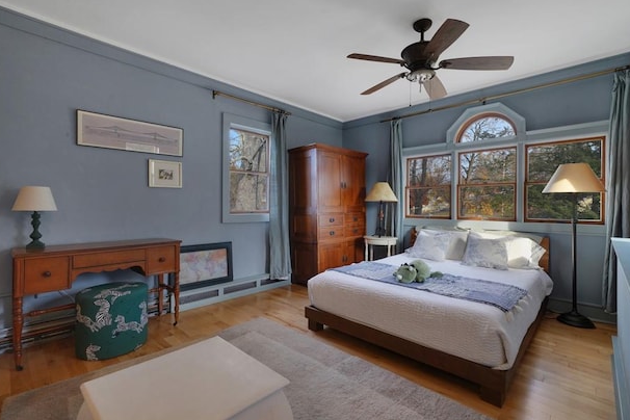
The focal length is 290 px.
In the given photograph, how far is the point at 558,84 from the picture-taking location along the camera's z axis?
3.36 meters

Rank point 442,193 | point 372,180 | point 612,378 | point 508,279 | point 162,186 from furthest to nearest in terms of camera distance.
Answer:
point 372,180 > point 442,193 > point 162,186 > point 508,279 > point 612,378

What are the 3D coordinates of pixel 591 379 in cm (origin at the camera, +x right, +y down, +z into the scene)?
(195, 120, 204)

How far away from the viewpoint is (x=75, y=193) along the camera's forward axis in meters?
2.75

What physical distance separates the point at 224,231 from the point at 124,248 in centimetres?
135

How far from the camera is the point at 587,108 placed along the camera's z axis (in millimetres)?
3209

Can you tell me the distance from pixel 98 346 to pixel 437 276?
9.68 ft

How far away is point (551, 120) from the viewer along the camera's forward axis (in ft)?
11.3

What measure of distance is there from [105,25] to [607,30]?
4.54 meters

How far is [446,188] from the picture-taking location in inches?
170

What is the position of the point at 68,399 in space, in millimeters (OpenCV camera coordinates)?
(-1558, 1197, 1847)

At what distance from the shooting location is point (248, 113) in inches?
161

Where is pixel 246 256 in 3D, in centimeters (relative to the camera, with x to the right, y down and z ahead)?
(-95, 65, 408)

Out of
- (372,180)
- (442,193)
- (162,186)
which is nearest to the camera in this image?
(162,186)

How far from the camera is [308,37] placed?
9.12ft

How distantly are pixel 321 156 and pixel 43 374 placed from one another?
362 cm

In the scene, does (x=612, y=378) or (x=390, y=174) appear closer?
(x=612, y=378)

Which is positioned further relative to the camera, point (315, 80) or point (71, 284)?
point (315, 80)

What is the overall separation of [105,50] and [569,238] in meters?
5.34

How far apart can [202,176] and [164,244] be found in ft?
3.54

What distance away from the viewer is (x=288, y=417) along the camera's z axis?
4.40ft

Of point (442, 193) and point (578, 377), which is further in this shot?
point (442, 193)

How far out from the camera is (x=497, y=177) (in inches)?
152
